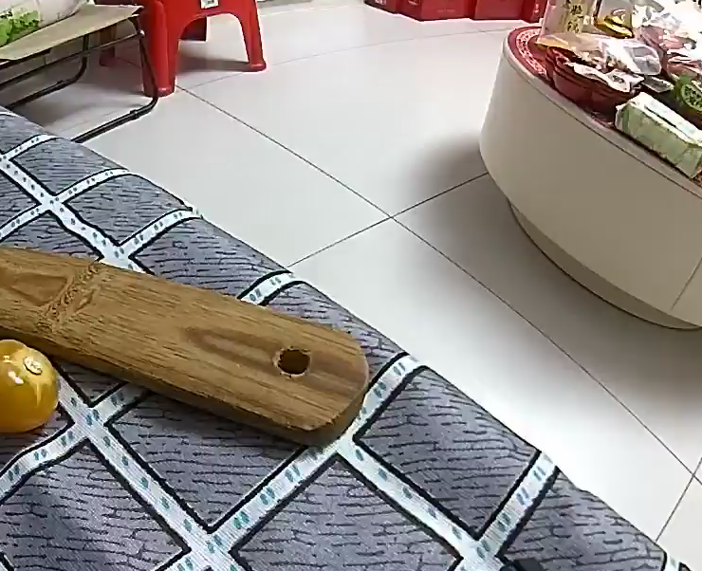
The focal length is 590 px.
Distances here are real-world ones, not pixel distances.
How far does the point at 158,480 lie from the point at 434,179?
1.22m

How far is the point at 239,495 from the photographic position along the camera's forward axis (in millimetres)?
116

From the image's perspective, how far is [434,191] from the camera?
124.9 cm

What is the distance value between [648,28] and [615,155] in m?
0.40

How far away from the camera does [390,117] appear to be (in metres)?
1.48

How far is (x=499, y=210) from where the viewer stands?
1231 mm

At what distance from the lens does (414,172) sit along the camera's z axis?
129.3 cm

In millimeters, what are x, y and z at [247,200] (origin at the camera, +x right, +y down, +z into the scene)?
(-200, -171, 1140)

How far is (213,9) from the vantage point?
1405mm

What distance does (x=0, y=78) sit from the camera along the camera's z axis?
47.62 inches

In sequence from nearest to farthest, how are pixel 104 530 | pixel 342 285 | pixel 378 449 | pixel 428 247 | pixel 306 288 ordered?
1. pixel 104 530
2. pixel 378 449
3. pixel 306 288
4. pixel 342 285
5. pixel 428 247

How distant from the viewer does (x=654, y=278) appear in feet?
3.04

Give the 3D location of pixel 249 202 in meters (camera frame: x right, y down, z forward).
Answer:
(-0.194, -0.166, 1.136)

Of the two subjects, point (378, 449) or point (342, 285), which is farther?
point (342, 285)

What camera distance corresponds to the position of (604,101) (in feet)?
2.83

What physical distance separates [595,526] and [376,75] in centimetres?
172.2

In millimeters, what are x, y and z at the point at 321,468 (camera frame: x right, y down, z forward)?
(-6, 40, 124)

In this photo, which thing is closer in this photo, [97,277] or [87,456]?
[87,456]

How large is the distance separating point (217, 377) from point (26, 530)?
0.06 m

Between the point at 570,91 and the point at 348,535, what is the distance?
0.94 metres

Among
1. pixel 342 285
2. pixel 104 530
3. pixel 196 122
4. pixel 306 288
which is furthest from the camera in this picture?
pixel 196 122

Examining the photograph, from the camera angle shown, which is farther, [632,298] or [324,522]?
[632,298]

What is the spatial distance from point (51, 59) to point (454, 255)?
1.14 meters
